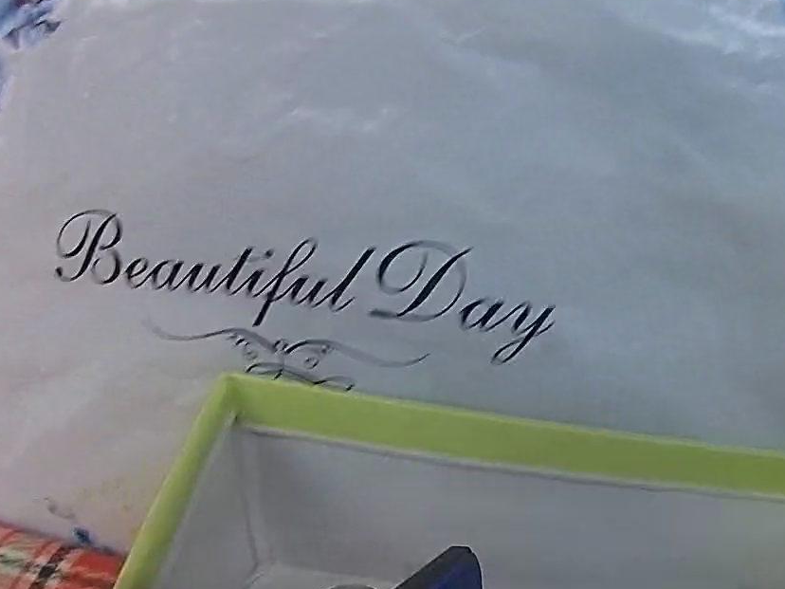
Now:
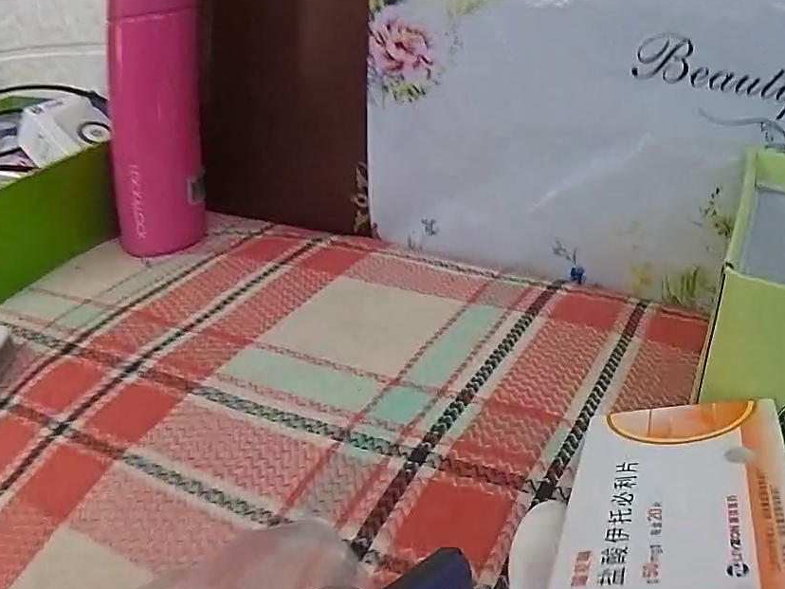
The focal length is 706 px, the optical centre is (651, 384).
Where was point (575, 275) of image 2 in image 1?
[81, 537]
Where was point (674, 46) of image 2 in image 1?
[97, 227]
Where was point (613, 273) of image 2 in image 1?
[118, 535]
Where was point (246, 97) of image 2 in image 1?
out of view
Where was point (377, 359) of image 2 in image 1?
out of view
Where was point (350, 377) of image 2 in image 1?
out of view
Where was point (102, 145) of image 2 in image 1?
out of view
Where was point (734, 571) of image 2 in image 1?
out of view
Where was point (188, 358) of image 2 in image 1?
out of view
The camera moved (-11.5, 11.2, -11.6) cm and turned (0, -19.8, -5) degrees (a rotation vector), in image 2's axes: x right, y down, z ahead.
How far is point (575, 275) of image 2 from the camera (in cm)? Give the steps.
Match in image 1: (81, 537)
Lens distortion: too large to triangulate
Depth by eye ≈ 41.2 cm
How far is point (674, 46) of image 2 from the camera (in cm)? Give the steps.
Match in image 1: (97, 227)
Lens distortion: too large to triangulate
Depth by eye ≈ 33.2 cm
